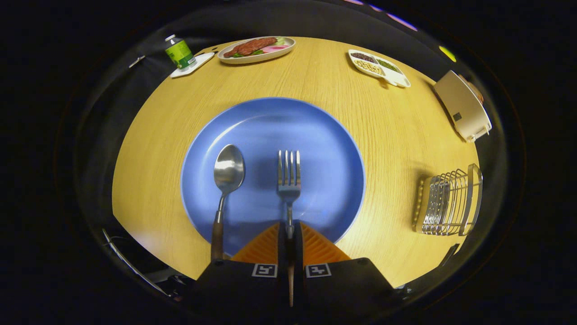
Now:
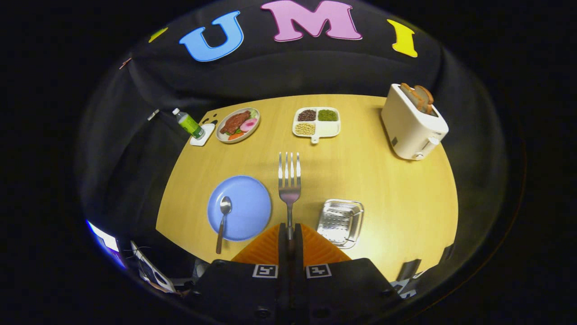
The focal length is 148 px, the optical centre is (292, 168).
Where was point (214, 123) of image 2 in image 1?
[215, 51]
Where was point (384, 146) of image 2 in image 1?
[445, 118]
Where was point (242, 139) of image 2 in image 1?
[264, 59]
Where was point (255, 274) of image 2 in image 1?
on the gripper
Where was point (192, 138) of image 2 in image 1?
[176, 70]
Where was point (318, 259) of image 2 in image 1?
on the gripper
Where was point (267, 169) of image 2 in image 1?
[323, 100]
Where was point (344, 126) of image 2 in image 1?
[408, 82]
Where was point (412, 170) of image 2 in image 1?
[463, 152]
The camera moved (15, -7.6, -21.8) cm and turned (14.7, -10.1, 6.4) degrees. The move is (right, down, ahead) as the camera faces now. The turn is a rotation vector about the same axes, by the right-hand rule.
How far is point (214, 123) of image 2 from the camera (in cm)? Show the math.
Same point in image 1: (215, 51)
Lens distortion: too large to triangulate
Depth by eye ≈ 68.1 cm
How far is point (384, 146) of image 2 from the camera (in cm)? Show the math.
Same point in image 1: (445, 118)
Lens distortion: too large to triangulate
Depth by eye ≈ 38.0 cm
